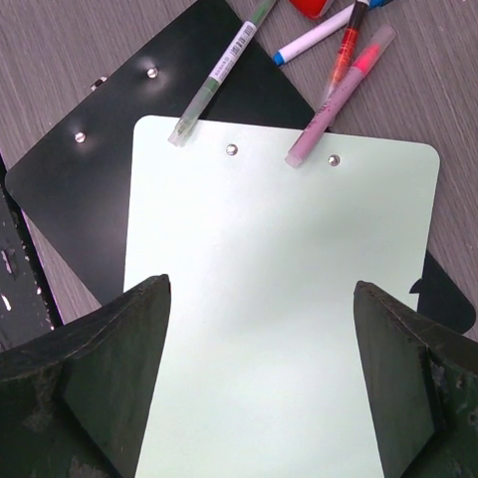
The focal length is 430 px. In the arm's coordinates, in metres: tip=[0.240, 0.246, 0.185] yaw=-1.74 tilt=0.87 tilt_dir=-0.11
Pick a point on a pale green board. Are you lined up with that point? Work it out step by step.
Pale green board: pixel (263, 233)
Spot straight below the gripper: (278, 259)
Error right in the picture ≈ -0.010 m
Error up in the picture ≈ 0.019 m
Picture right, in the arm's axes = (cos(yaw), sin(yaw)) = (cos(-1.74), sin(-1.74)) = (-0.168, -0.986)
Picture up, in the arm's axes = (-sin(yaw), cos(yaw)) = (0.986, -0.168)
Move = error right × picture right + error up × picture up = -0.010 × (-0.168, -0.986) + 0.019 × (0.986, -0.168) = (0.020, 0.007) m
New position = tip + move = (0.240, 0.246) + (0.020, 0.007) = (0.260, 0.253) m
Length of the move = √(0.020² + 0.007²) = 0.021 m
Lined up (within 0.02 m)? 0.021 ≥ 0.02, so no
